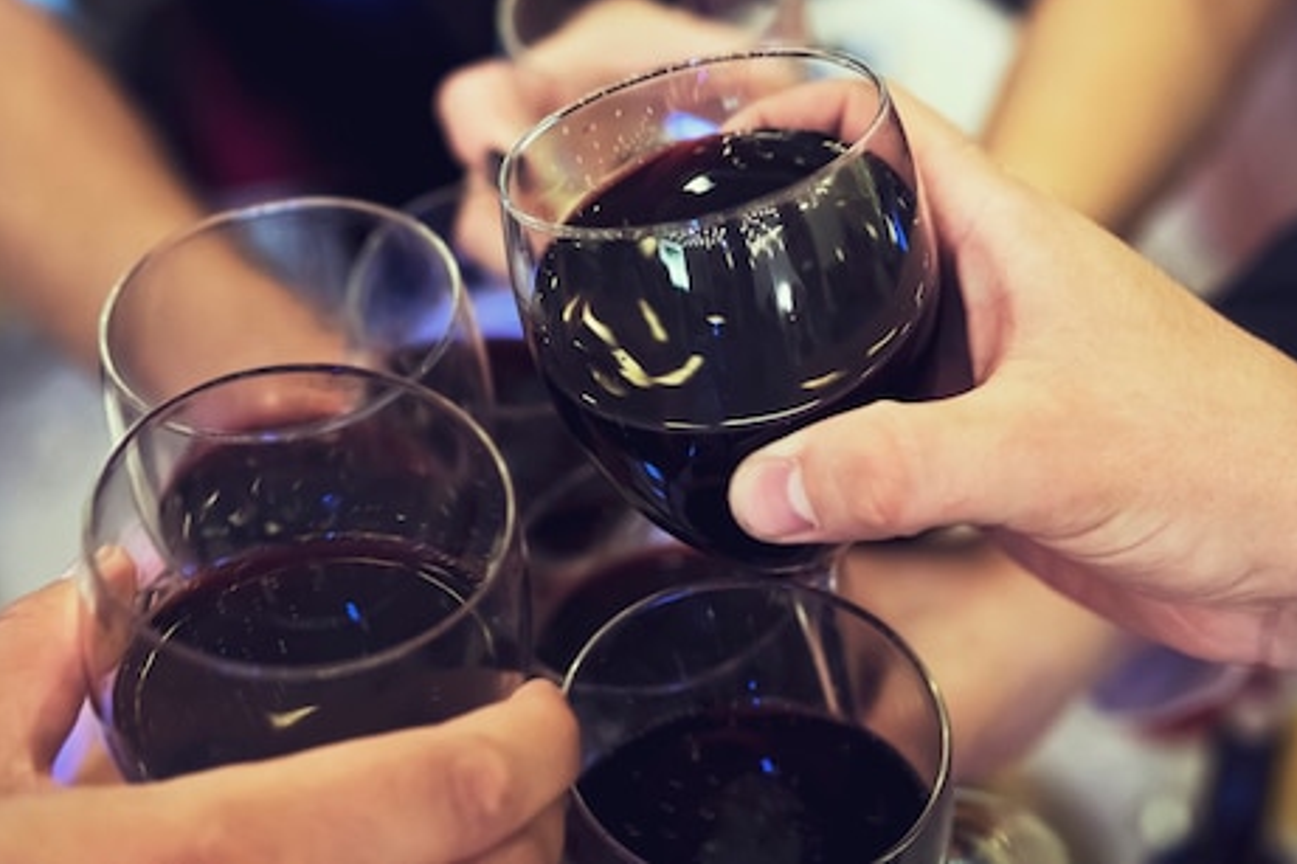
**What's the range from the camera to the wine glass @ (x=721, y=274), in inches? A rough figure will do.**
20

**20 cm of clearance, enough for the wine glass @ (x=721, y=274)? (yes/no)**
Yes

